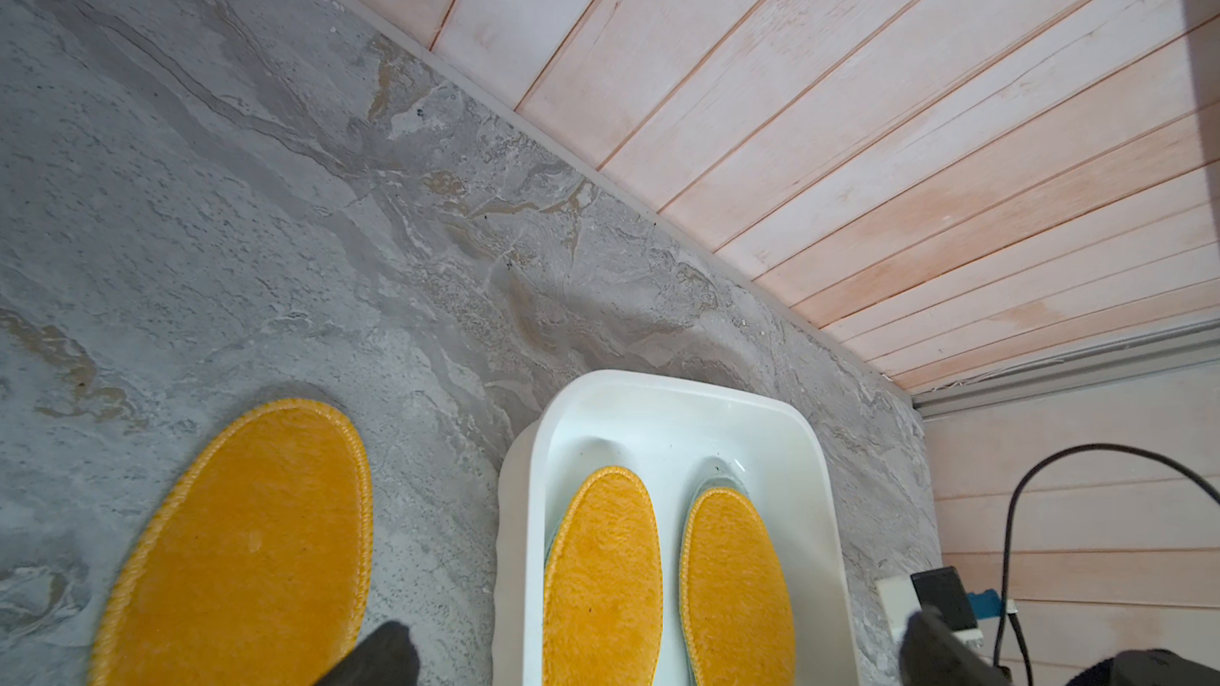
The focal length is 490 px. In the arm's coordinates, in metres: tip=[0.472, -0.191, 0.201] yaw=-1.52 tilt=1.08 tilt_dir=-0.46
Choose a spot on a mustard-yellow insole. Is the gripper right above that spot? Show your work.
Mustard-yellow insole: pixel (238, 595)
Where the gripper would land: (384, 613)
Gap right in the picture ≈ -0.055 m
Gap up in the picture ≈ 0.007 m
Picture right, in the arm's axes = (cos(yaw), sin(yaw)) = (cos(-1.52), sin(-1.52)) = (0.051, -0.999)
Picture up, in the arm's axes = (-sin(yaw), cos(yaw)) = (0.999, 0.051)
Move = gap right × picture right + gap up × picture up = -0.055 × (0.051, -0.999) + 0.007 × (0.999, 0.051) = (0.004, 0.055) m
Goal = tip + move = (0.472, -0.191) + (0.004, 0.055) = (0.476, -0.136) m
Length of the move = √(0.004² + 0.055²) = 0.055 m
Lined up (within 0.02 m)? 0.055 ≥ 0.02, so no
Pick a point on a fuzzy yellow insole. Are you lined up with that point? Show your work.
Fuzzy yellow insole: pixel (737, 608)
Where the gripper would land: (384, 613)
Gap right in the picture ≈ 0.198 m
Gap up in the picture ≈ -0.001 m
Picture right, in the arm's axes = (cos(yaw), sin(yaw)) = (cos(-1.52), sin(-1.52)) = (0.051, -0.999)
Picture up, in the arm's axes = (-sin(yaw), cos(yaw)) = (0.999, 0.051)
Move = gap right × picture right + gap up × picture up = 0.198 × (0.051, -0.999) + (-0.001) × (0.999, 0.051) = (0.009, -0.198) m
Goal = tip + move = (0.472, -0.191) + (0.009, -0.198) = (0.481, -0.389) m
Length of the move = √(0.009² + (-0.198)²) = 0.198 m
Lined up (within 0.02 m)? 0.198 ≥ 0.02, so no
